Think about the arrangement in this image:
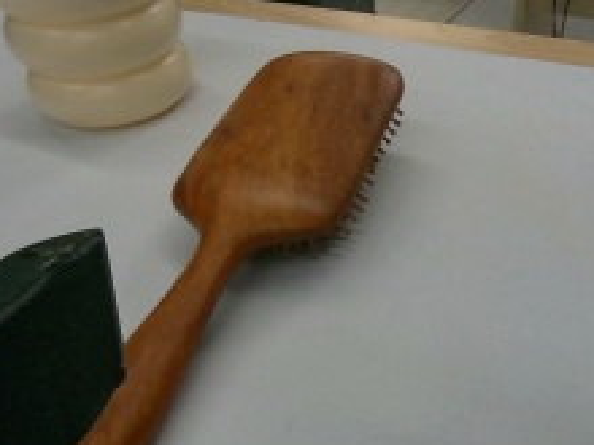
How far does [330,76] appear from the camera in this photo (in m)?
0.297

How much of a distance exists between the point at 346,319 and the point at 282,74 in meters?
0.137

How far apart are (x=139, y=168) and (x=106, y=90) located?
0.058m

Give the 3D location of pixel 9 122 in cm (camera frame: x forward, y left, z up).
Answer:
(40.7, 18.4, 6.4)

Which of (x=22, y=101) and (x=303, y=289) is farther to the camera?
(x=22, y=101)

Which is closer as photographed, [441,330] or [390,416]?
[390,416]

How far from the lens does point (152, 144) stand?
14.47 inches

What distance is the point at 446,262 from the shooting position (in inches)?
10.12

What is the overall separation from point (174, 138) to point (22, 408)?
1.025ft

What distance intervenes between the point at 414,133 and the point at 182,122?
5.79 inches

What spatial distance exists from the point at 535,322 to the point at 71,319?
0.630ft

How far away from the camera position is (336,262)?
10.47 inches

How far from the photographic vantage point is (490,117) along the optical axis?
35.7 centimetres

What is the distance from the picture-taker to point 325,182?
0.252m

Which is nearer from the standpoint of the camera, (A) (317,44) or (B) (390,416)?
(B) (390,416)

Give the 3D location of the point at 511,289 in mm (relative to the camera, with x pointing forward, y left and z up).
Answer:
(239, -91, -29)

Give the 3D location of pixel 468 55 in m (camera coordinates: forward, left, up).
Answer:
(0.436, -0.129, 0.125)

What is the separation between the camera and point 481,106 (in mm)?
370

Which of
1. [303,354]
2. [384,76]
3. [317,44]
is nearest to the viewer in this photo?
[303,354]

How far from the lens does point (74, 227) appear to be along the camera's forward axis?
30.9 centimetres

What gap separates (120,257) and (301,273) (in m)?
0.087

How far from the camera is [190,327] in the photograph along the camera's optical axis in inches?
8.58

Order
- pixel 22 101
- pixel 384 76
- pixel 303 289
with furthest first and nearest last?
pixel 22 101 > pixel 384 76 > pixel 303 289
